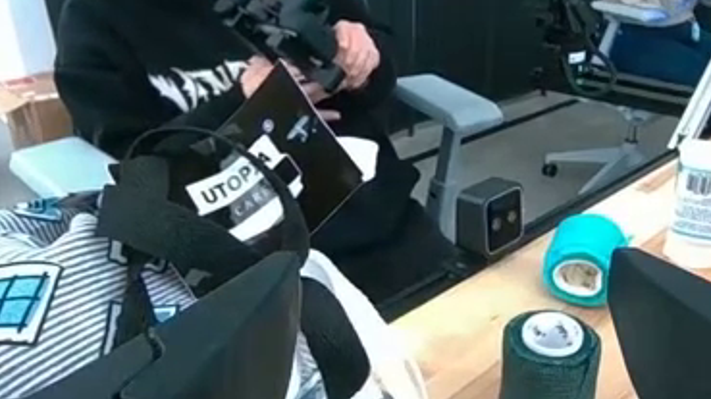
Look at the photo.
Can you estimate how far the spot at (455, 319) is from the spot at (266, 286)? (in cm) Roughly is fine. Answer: 32 cm
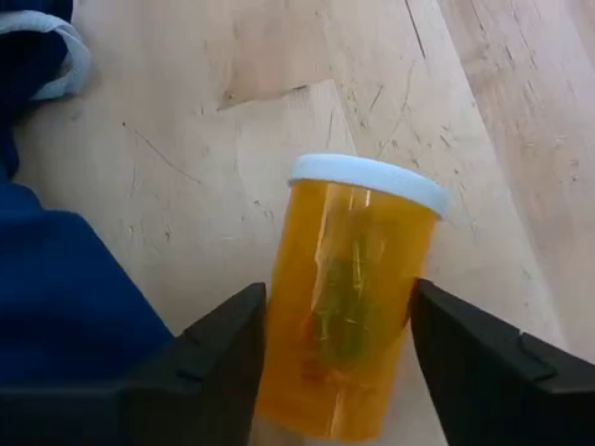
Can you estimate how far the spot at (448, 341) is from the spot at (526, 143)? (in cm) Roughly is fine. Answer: 9 cm
